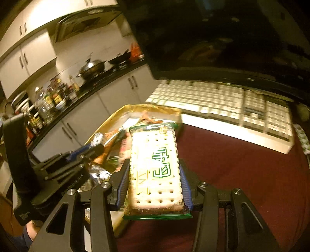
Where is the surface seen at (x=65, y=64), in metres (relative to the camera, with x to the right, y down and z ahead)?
(-1.043, -0.770, 0.931)

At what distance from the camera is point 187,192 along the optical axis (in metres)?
0.074

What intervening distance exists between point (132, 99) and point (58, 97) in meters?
0.805

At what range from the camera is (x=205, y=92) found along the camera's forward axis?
299 mm

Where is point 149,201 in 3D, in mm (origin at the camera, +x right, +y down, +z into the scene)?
(-5, 59, 86)

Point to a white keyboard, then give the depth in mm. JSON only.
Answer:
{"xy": [222, 98], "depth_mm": 260}

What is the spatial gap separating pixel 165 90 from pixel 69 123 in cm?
83.0

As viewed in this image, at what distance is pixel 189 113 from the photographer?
0.288m

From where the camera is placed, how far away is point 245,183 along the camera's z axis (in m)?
0.138

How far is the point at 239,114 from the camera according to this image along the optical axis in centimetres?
21.4

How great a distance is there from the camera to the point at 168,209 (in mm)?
80

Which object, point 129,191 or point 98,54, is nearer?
point 129,191

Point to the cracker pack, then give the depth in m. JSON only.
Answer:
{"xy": [156, 168], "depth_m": 0.104}

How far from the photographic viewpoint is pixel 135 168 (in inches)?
4.20

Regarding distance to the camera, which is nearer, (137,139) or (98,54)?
(137,139)

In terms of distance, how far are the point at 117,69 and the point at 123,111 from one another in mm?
1030

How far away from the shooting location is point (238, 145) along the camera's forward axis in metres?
0.193

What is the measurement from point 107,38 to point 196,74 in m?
1.617

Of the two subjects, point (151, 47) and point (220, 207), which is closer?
point (220, 207)
